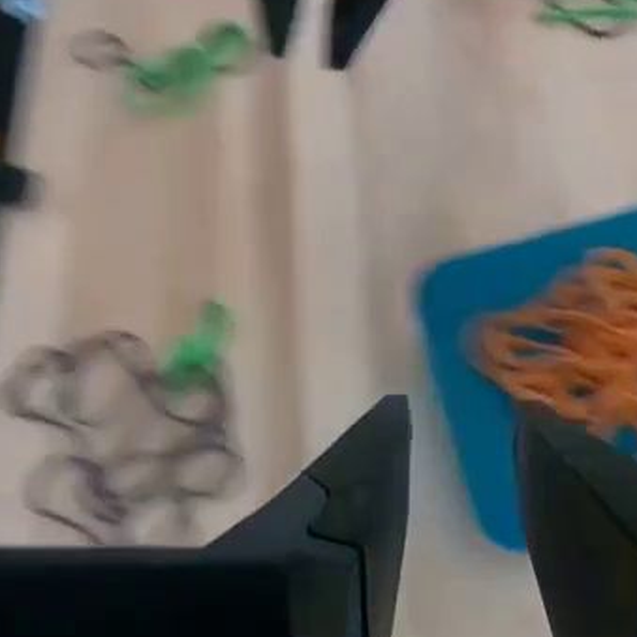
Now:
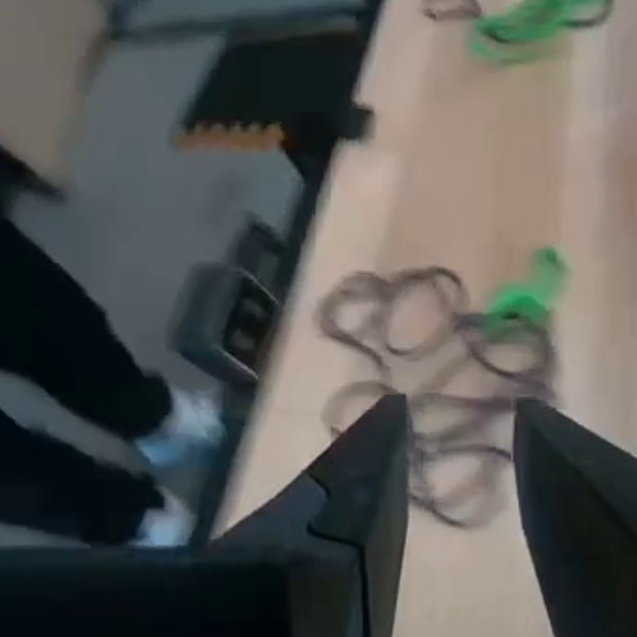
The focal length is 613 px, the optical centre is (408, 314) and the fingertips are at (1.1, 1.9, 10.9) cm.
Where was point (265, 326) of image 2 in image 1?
out of view
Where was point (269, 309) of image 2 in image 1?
out of view
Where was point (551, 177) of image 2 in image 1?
[211, 229]
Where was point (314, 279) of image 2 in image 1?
out of view
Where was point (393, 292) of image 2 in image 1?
[75, 362]
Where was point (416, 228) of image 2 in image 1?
[93, 293]
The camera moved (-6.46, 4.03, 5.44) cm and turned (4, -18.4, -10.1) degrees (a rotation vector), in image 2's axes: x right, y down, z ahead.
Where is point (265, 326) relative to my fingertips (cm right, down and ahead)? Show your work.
Match in image 1: out of view, so can't triangulate
Depth ≈ 30.9 cm
Right of the camera = (x − centre x) × depth ÷ focal length = (265 − 408) × 30.9 ÷ 613 = -7.2 cm
Down from the camera = (y − centre y) × depth ÷ focal length = (326 − 314) × 30.9 ÷ 613 = 0.6 cm
Offset = (right, down, depth) − fingertips = (-7.2, 0.6, 30.9) − (1.1, 1.9, 10.9) = (-8.3, -1.3, 20.0) cm
If I closed now, would that point be between the fingertips? no
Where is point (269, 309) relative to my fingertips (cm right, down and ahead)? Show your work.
Match in image 1: out of view, so can't triangulate
Depth ≈ 31.3 cm
Right of the camera = (x − centre x) × depth ÷ focal length = (269 − 408) × 31.3 ÷ 613 = -7.1 cm
Down from the camera = (y − centre y) × depth ÷ focal length = (309 − 314) × 31.3 ÷ 613 = -0.3 cm
Offset = (right, down, depth) − fingertips = (-7.1, -0.3, 31.3) − (1.1, 1.9, 10.9) = (-8.2, -2.2, 20.4) cm
If I closed now, would that point be between the fingertips? no
